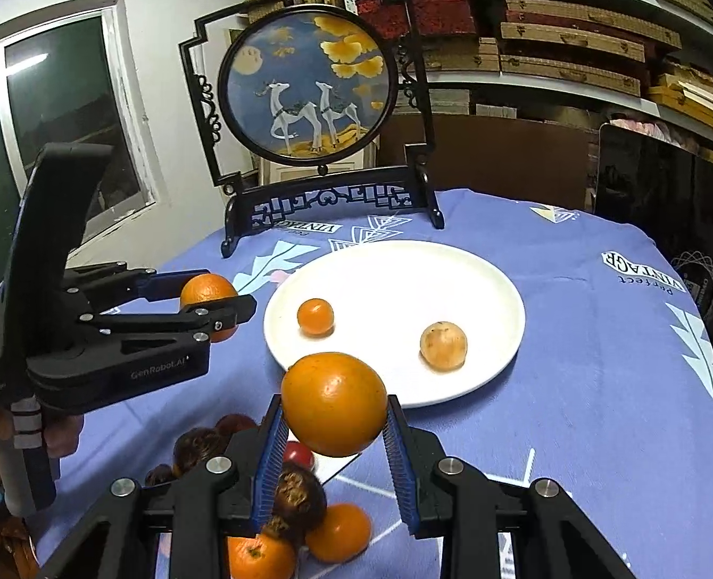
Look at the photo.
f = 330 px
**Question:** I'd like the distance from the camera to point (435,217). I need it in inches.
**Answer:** Around 21.0 inches.

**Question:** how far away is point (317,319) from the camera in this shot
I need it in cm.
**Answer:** That's 31.2 centimeters.

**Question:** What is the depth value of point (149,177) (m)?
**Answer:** Close to 1.205 meters.

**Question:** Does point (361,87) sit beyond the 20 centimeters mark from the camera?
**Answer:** yes

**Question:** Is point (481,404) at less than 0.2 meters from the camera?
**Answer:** no

